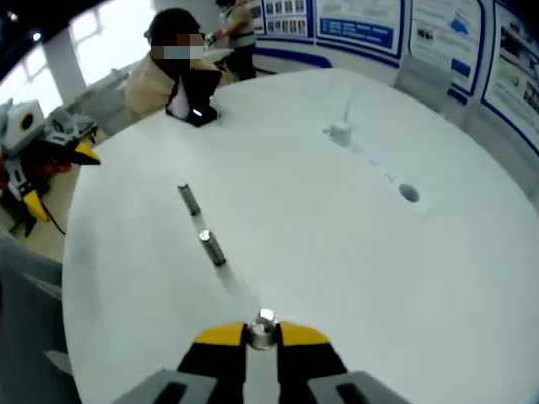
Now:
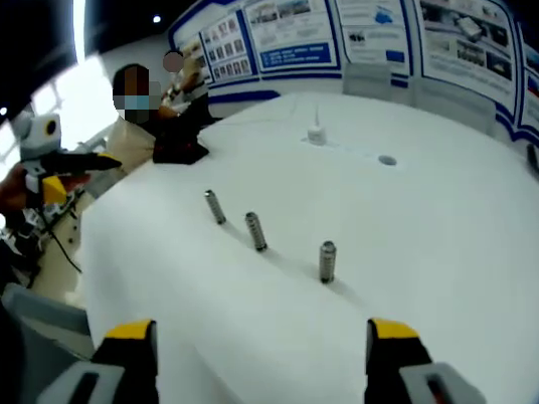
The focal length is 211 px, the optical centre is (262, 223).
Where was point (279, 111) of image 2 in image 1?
[316, 86]
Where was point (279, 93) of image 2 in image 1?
[329, 63]
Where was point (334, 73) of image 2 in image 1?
[391, 61]
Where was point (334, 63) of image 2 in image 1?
[394, 51]
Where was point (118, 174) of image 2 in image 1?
[132, 115]
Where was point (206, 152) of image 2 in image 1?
[219, 116]
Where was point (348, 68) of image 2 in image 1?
[407, 61]
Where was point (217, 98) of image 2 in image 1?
[264, 51]
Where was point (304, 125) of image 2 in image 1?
[335, 112]
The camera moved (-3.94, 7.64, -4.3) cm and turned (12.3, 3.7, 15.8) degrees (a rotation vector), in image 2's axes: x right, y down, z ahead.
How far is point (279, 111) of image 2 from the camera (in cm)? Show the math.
Same point in image 1: (316, 86)
Lens distortion: too large to triangulate
Depth ≈ 73.9 cm
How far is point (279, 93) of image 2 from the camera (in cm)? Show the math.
Same point in image 1: (329, 63)
Lens distortion: too large to triangulate
Depth ≈ 237.8 cm
